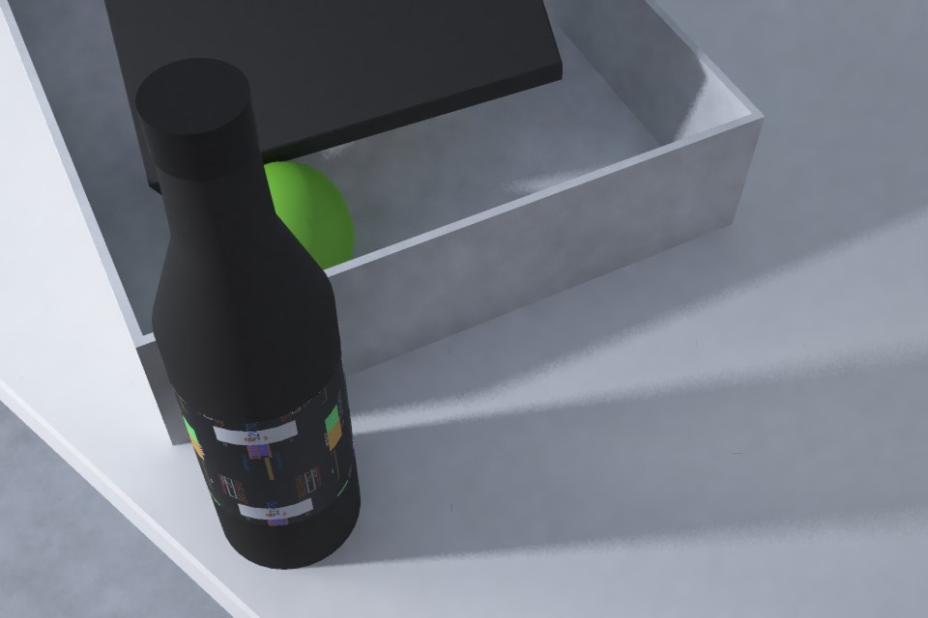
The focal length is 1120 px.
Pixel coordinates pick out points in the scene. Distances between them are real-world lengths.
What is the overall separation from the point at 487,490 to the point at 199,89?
246 millimetres

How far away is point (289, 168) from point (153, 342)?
11.2cm

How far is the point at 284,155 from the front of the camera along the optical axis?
1.717 feet

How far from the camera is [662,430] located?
1.653 ft

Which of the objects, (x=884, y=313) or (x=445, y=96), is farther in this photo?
(x=884, y=313)

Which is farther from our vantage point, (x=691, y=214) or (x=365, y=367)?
(x=691, y=214)

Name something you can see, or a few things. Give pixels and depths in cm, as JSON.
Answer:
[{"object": "bottle", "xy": [246, 326], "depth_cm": 34.0}]

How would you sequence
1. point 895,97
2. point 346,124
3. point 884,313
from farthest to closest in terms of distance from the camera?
1. point 895,97
2. point 884,313
3. point 346,124

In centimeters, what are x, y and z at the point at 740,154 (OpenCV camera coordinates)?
(13.2, -7.4, 53.4)

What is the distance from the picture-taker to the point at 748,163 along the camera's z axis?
54.4 cm

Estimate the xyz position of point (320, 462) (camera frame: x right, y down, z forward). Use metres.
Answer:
(-0.052, 0.056, 0.408)

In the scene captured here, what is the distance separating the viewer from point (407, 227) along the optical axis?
57.2 cm

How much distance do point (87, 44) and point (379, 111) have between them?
24.3 centimetres

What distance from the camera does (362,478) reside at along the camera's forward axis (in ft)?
1.598

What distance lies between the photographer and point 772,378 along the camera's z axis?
52.2 centimetres

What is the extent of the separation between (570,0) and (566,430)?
273 mm

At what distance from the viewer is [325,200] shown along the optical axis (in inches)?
19.81

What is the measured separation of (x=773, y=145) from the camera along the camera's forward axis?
2.020 ft
